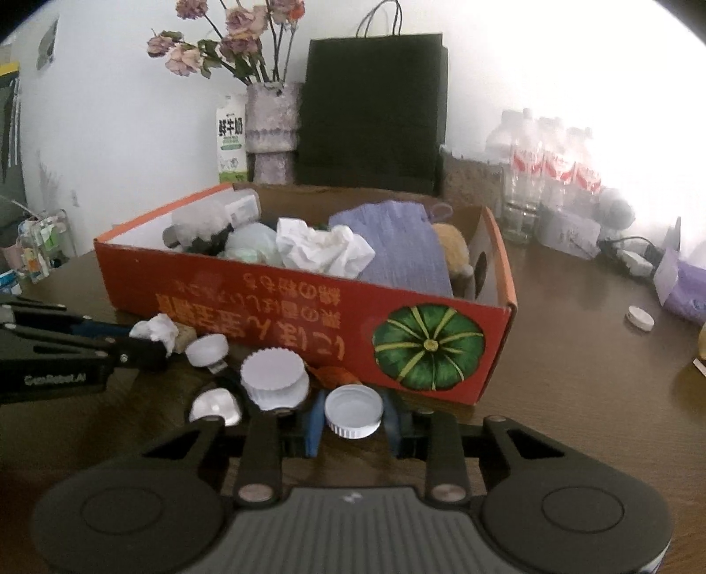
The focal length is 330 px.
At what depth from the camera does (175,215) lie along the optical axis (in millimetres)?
311

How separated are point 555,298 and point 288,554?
365 millimetres

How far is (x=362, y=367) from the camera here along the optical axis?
0.193m

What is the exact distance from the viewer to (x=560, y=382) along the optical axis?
0.207m

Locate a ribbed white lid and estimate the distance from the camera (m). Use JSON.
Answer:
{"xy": [274, 373], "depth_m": 0.184}

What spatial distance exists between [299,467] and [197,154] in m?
0.917

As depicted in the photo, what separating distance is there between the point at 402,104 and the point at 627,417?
52.4cm

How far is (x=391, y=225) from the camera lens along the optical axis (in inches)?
10.76

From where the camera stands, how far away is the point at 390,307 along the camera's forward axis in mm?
165

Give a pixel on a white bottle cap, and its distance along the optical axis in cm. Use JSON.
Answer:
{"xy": [353, 409], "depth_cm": 14.0}

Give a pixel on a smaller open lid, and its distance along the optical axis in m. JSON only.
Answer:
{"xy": [206, 349], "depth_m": 0.199}

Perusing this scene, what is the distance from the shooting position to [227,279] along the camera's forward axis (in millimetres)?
187

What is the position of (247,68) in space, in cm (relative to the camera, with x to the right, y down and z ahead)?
(-21.3, -50.3, 49.3)

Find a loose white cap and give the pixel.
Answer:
(640,318)

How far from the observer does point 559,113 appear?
0.439 meters

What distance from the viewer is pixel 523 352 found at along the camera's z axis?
0.776 feet

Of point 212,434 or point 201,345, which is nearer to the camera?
point 212,434

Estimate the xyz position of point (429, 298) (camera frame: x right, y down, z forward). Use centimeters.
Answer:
(3.7, -1.0, 15.5)

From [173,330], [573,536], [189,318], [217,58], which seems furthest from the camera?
[217,58]

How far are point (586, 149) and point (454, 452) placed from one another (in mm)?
641

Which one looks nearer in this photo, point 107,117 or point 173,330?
point 173,330
